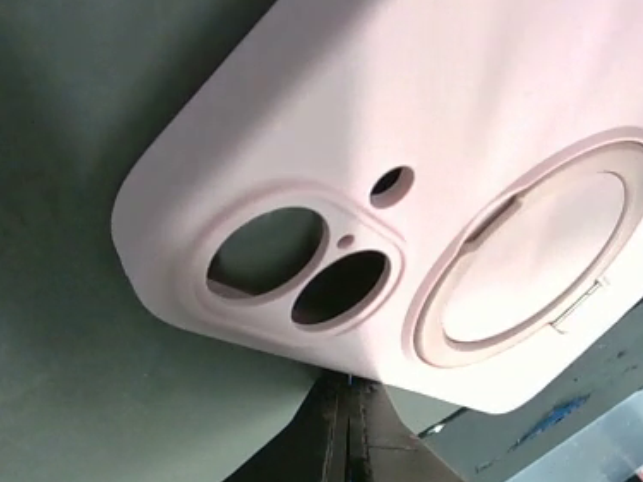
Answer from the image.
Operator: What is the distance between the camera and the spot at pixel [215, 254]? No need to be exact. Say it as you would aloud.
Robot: Eight centimetres
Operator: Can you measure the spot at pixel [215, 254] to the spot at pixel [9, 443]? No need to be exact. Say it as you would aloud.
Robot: Five centimetres
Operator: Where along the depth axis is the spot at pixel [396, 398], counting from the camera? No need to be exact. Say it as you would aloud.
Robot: Eighteen centimetres
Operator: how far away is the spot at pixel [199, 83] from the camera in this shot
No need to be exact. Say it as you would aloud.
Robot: Eight centimetres
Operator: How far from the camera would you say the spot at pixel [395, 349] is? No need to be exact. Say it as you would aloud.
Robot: Twelve centimetres
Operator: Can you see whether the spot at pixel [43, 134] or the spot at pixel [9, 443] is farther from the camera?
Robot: The spot at pixel [9, 443]
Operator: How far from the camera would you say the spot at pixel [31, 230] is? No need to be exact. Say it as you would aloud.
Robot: Eight centimetres
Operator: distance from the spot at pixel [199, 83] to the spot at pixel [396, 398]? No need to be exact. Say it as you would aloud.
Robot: Twelve centimetres
